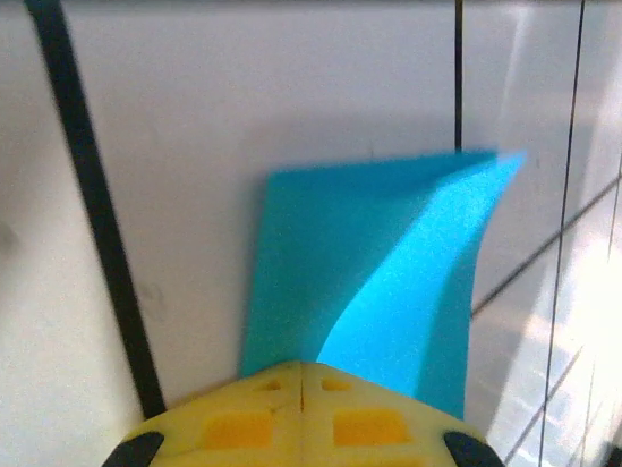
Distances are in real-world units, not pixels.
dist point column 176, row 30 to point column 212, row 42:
6mm.
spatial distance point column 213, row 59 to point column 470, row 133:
89mm.
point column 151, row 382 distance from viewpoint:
71mm.
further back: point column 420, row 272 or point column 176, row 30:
Point column 420, row 272.
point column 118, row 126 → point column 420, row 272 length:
89mm.
